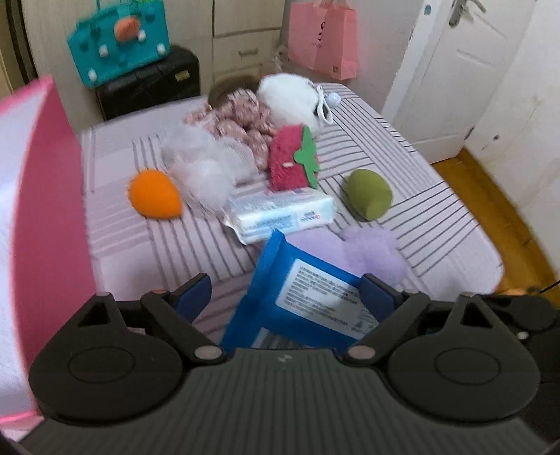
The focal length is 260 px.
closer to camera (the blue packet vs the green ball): The blue packet.
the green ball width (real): 1.9 inches.
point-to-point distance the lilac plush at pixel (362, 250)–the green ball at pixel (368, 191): 2.6 inches.
